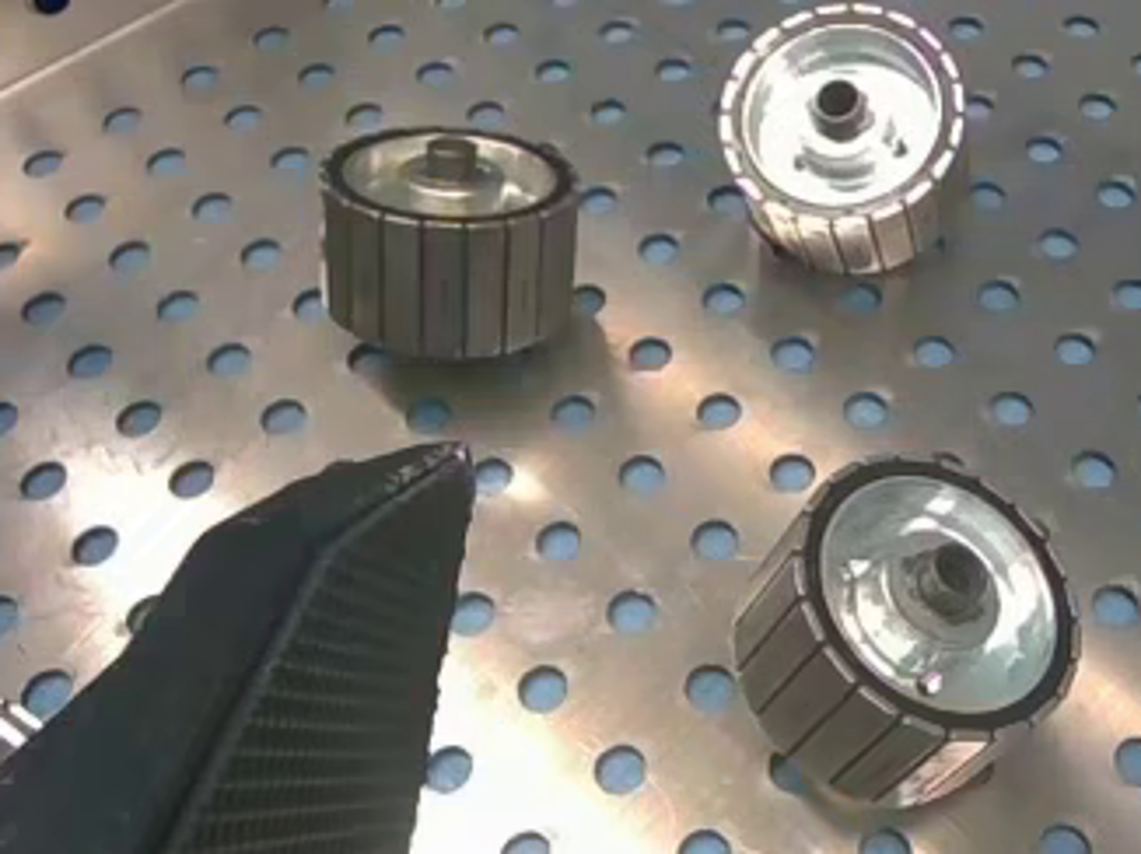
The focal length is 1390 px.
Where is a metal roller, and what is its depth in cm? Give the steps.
Position in the image: (446, 229)
Endpoints: (323, 245), (575, 245)
Span in pixels = 575 − 323 = 252 px
Physical span ≈ 3.9 cm
Distance = focal length × physical span ÷ span in pixels = 1390 × 3.9 ÷ 252 = 21.5 cm
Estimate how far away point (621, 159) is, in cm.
26.9
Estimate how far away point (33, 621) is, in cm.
20.3
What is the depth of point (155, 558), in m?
0.211
